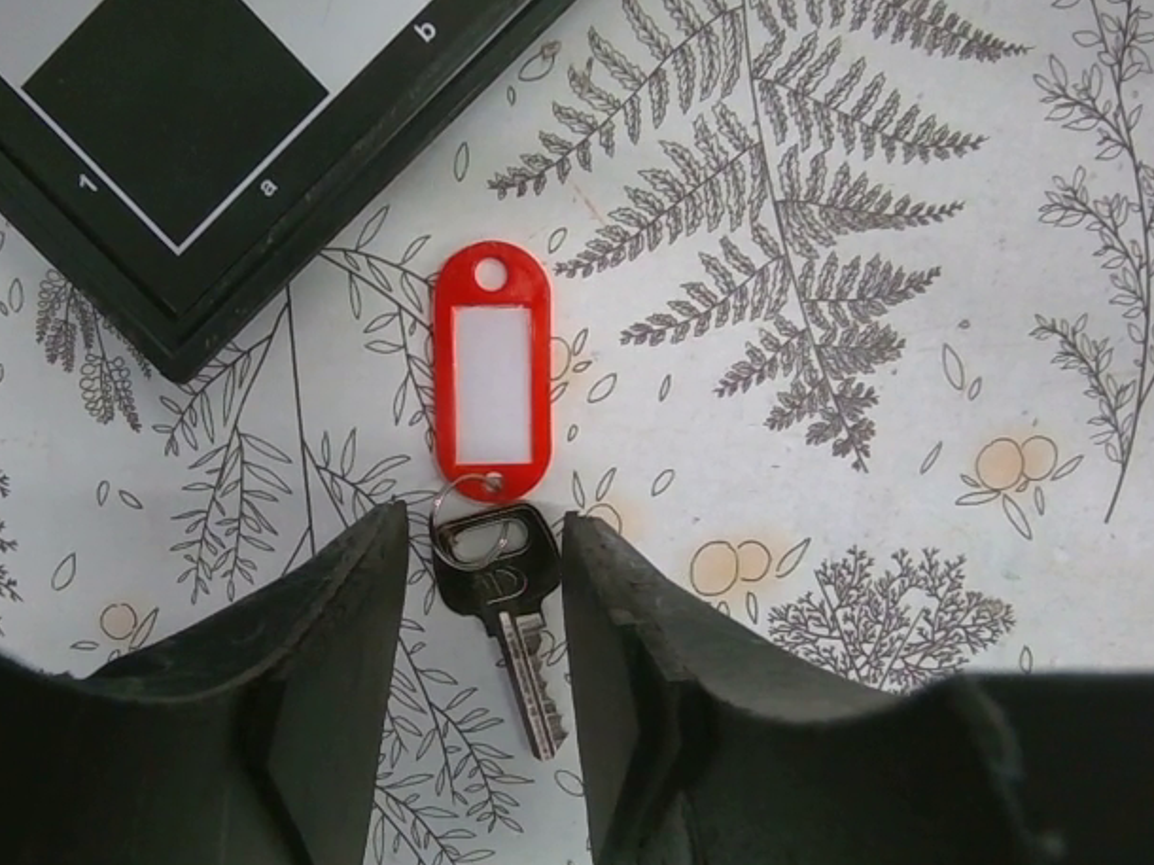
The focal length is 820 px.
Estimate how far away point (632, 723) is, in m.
0.081
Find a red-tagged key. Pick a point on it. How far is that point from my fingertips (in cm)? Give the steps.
Where the fingertips would meet: at (478, 535), depth: about 14.9 cm
Red-tagged key: at (494, 296), depth: about 15.2 cm
Ahead = object depth - fingertip depth = 15.2 - 14.9 = 0.3 cm
Right of the fingertips: about 0.3 cm
Down from the fingertips: about -4.4 cm
Distance = sqrt(ahead^2 + right^2 + down^2) = sqrt(0.3^2 + 0.3^2 + (-4.4)^2) = 4.4 cm
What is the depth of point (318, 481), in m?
0.157
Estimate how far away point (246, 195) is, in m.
0.131
